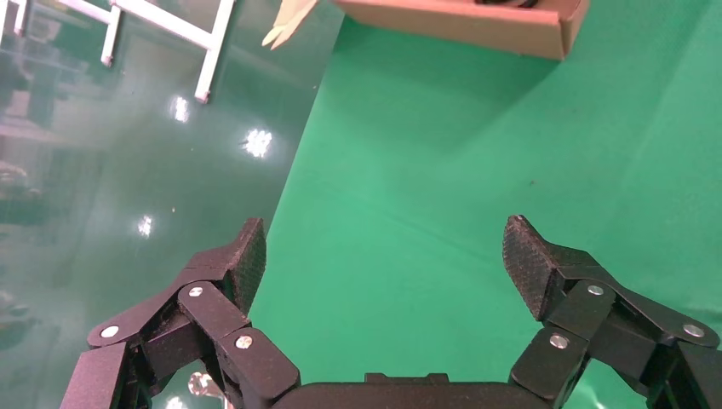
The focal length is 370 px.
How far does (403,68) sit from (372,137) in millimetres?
65

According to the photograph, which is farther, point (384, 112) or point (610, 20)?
point (384, 112)

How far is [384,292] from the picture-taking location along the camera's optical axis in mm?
326

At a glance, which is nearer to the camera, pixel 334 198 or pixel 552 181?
pixel 552 181

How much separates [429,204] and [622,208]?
0.430 feet

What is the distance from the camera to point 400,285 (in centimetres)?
31.7

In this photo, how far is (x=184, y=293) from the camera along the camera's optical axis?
10.3 cm

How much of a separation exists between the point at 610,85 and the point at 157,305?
0.276m

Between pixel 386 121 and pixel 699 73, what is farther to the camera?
pixel 386 121

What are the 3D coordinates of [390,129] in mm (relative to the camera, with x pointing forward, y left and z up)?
(326, -25, 70)

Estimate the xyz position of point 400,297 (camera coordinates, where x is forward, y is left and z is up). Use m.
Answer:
(0.317, -0.033, -0.076)

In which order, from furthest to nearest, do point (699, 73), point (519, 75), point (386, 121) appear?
point (386, 121)
point (519, 75)
point (699, 73)

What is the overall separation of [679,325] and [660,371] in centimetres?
1.3

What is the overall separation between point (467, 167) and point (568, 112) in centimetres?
7.7

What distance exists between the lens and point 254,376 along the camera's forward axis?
2.97 inches

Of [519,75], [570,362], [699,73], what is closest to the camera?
[570,362]

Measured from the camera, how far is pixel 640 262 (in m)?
0.226

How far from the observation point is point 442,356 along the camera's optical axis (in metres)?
0.295

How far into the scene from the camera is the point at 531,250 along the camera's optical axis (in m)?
0.131

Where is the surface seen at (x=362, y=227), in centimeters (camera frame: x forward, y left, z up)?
(34.0, 0.0, -1.7)

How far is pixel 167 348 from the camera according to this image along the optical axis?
9.7cm

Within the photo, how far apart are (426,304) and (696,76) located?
0.228 m

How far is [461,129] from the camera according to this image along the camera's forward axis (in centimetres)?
29.0
